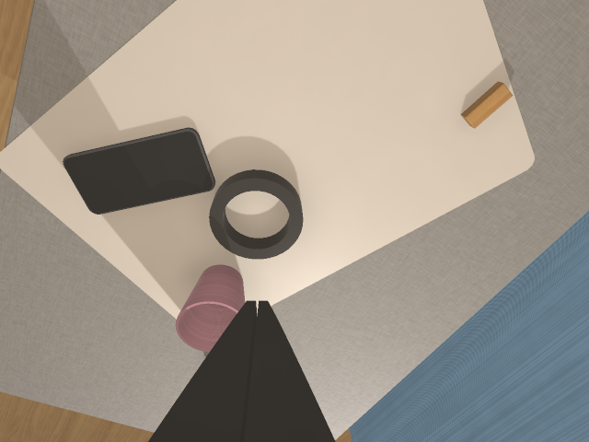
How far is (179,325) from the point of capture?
0.41m

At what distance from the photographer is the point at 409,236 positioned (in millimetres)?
453

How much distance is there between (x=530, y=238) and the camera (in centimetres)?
46.1

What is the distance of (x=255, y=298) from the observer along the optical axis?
495 mm

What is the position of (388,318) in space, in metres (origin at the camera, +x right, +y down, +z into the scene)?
(0.137, 0.141, 0.523)

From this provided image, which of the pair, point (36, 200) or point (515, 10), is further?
point (36, 200)

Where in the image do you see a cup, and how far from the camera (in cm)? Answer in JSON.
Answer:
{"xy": [211, 317], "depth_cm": 46.1}

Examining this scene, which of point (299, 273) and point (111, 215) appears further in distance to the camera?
point (299, 273)

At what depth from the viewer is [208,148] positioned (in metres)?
0.39

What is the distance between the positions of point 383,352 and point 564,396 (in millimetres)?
259

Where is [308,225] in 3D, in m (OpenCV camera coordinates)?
(0.017, 0.005, 0.439)

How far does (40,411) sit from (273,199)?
93.32 inches

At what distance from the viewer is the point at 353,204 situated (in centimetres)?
42.7

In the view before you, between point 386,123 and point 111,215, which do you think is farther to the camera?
point 111,215

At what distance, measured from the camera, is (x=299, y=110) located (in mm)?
369

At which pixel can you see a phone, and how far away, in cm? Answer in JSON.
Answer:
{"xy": [141, 171], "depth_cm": 38.8}

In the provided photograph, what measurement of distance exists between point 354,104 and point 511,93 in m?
0.15

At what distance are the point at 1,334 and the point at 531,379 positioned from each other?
798 mm

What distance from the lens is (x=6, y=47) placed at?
1.10 meters

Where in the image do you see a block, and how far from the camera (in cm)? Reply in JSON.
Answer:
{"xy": [487, 104], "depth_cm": 36.1}
